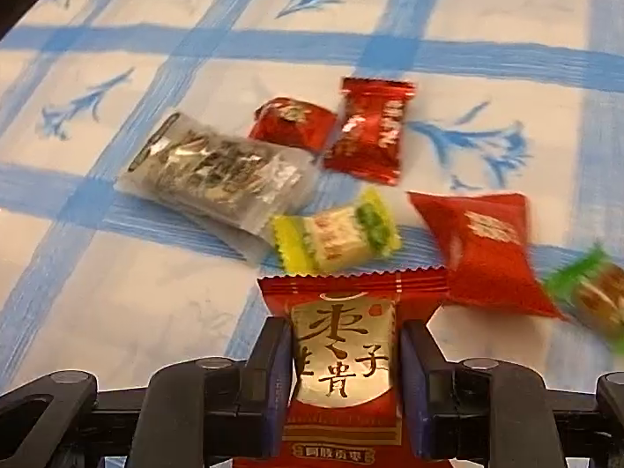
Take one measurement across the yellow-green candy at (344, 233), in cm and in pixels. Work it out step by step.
True span ≈ 4.7 cm
Edges: (277, 254), (393, 219)
Span in pixels = sqrt((393 - 277)^2 + (254 - 219)^2) = 121 px
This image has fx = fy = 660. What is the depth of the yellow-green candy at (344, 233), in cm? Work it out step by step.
Depth = focal length * true span / span in pixels = 660 * 4.7 / 121 = 25.6 cm
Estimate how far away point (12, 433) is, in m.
0.078
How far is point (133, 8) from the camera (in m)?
0.418
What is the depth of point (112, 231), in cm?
28.8
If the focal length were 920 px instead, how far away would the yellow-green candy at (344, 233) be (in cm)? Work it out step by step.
Depth = focal length * true span / span in pixels = 920 * 4.7 / 121 = 35.7 cm
